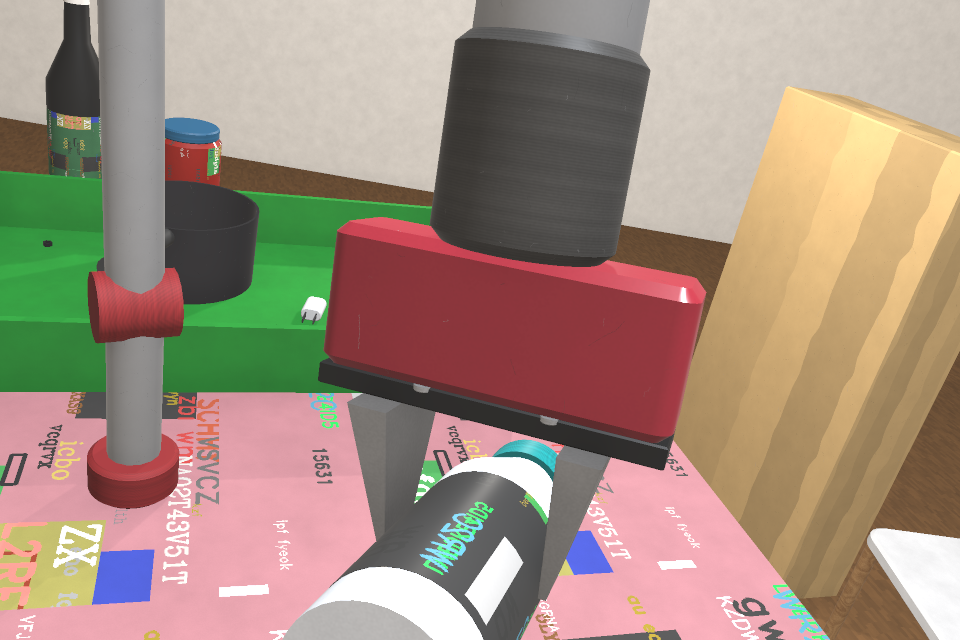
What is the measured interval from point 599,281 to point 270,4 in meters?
4.38

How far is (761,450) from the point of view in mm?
2157

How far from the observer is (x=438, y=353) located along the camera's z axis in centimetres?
20.6

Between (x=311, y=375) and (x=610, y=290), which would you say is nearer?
(x=610, y=290)

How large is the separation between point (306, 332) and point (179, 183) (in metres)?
0.37

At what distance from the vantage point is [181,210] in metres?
1.08

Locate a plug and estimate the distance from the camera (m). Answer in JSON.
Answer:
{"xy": [313, 309], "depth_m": 0.991}

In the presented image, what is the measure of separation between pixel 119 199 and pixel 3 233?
1.978 feet

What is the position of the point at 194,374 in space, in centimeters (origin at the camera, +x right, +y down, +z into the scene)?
(-28.1, 5.4, 81.4)

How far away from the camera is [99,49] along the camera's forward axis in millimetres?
541

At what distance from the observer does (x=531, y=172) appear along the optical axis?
0.18 meters

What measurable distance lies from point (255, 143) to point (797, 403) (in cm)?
332.8

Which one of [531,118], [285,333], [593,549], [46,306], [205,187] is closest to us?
[531,118]

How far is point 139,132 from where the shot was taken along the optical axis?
0.55 meters

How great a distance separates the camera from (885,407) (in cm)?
186.3

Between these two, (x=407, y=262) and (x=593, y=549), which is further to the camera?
(x=593, y=549)

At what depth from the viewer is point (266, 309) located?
1.00 m

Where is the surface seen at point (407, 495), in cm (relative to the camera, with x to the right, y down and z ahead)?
(-2.1, 5.0, 23.5)
